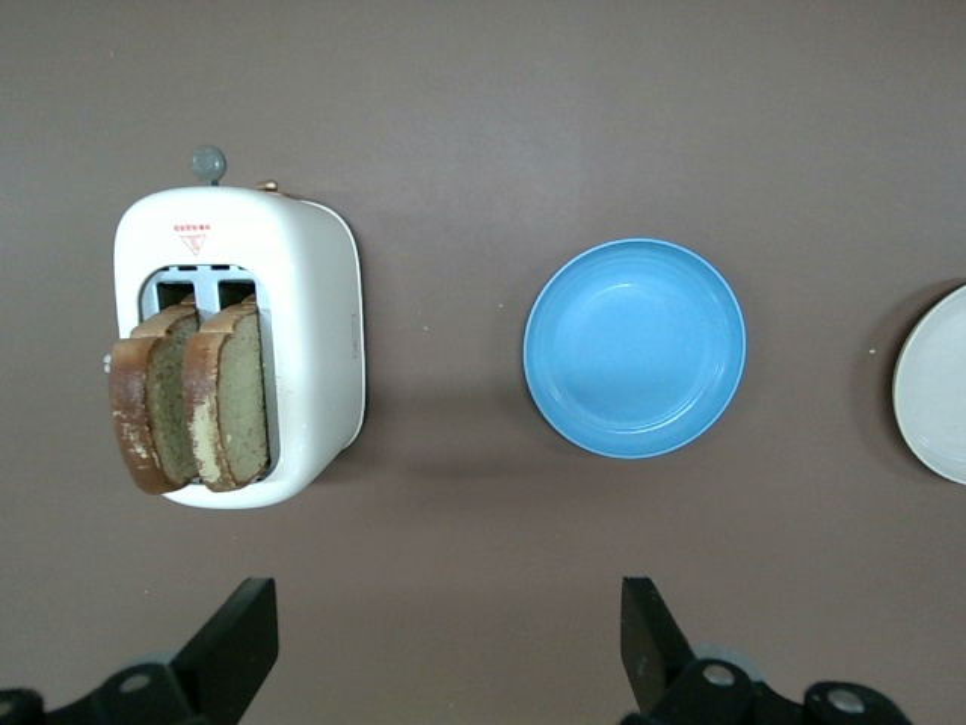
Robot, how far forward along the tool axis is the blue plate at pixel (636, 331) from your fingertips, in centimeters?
37.9 cm
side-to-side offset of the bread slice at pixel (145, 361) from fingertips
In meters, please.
left: 0.182 m
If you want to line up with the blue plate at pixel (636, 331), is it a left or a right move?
right
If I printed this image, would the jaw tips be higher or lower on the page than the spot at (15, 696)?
higher
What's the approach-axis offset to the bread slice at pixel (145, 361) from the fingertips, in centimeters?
16.7 cm
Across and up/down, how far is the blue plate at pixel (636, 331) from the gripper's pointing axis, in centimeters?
right: 14.5 cm, then up: 6.3 cm
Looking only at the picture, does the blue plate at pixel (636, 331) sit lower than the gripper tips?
no
